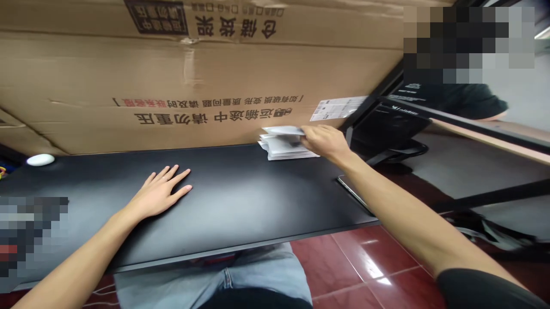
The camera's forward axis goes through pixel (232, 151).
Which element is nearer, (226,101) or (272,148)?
(226,101)

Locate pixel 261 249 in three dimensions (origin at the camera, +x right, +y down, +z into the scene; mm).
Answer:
(80, 363, 385)

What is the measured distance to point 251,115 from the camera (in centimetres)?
43.0

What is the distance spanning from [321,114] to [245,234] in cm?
53.9

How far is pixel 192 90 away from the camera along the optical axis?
31.7cm

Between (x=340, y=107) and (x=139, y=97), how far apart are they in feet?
2.030

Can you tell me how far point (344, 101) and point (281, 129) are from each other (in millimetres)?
259

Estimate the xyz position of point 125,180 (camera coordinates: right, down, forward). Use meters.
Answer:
(-0.422, 0.152, 0.540)

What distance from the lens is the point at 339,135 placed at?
34.9 cm

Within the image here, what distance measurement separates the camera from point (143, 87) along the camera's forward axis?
308mm

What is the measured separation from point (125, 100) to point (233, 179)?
391 mm

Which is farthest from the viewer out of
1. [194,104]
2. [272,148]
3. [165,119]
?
[272,148]

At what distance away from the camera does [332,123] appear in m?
0.539

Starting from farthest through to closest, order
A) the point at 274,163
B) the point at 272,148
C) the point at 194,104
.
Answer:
the point at 274,163
the point at 272,148
the point at 194,104

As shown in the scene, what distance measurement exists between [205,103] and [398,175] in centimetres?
288.0

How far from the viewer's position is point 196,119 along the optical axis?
392 millimetres

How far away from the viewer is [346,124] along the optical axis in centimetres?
53.4

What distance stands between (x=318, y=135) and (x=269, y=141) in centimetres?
15.2

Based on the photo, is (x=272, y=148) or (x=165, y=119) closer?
(x=165, y=119)

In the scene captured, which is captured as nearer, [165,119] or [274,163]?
[165,119]

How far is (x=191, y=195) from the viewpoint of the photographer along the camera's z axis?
0.364 m

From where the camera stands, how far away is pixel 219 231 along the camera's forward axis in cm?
30.4

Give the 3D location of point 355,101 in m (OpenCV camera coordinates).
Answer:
(0.418, -0.226, 0.469)
